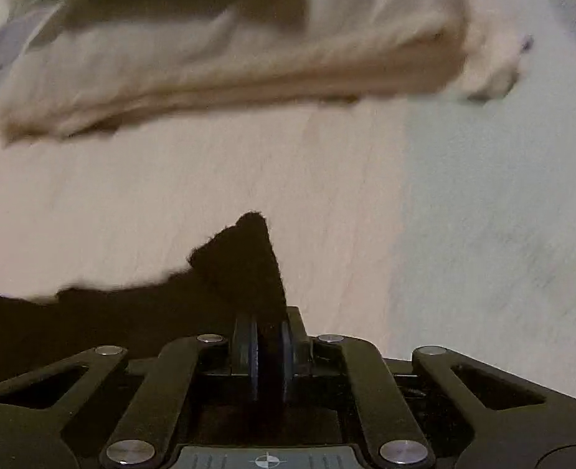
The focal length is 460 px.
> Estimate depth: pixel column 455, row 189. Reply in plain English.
That's 30.8 cm.
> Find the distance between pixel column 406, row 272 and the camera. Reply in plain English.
Estimated at 27.3 cm.
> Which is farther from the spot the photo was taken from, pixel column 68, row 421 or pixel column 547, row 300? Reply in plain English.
Pixel column 547, row 300 is further.
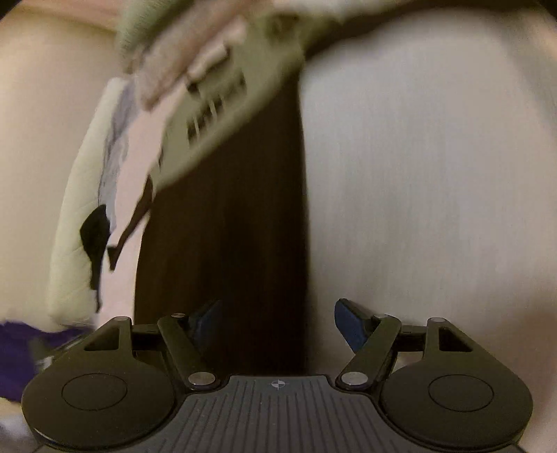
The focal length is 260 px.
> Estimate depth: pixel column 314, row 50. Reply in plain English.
That's 21.4 cm.
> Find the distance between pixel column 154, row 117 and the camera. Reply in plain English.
Estimated at 64.1 cm.
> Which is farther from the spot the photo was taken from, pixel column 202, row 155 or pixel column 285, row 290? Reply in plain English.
Pixel column 202, row 155 is further.
